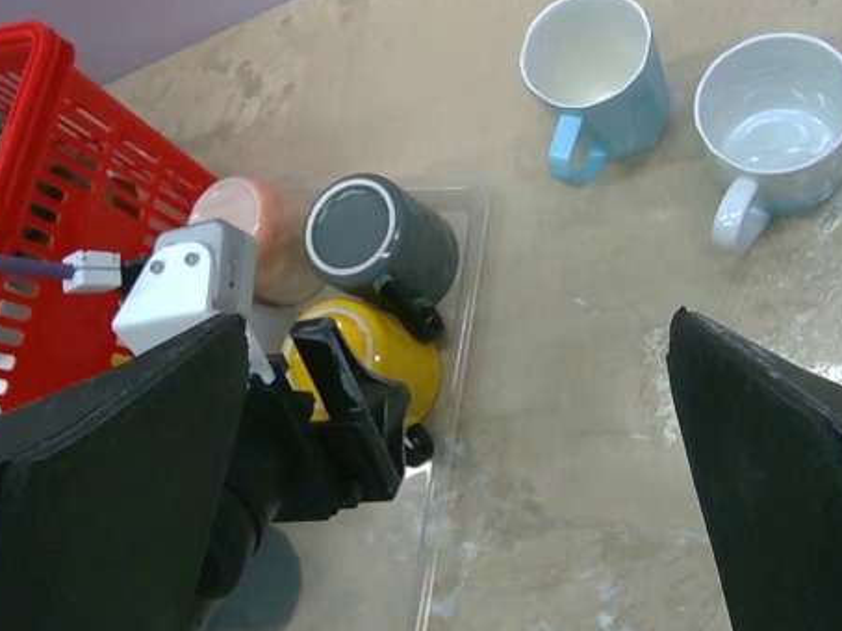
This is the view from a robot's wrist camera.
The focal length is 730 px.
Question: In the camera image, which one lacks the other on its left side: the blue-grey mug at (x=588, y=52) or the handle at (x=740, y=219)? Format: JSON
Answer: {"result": "the blue-grey mug"}

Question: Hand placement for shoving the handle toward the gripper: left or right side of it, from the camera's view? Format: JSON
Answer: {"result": "right"}

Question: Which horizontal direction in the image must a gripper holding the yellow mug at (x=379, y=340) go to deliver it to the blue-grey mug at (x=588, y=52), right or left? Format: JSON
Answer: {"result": "right"}

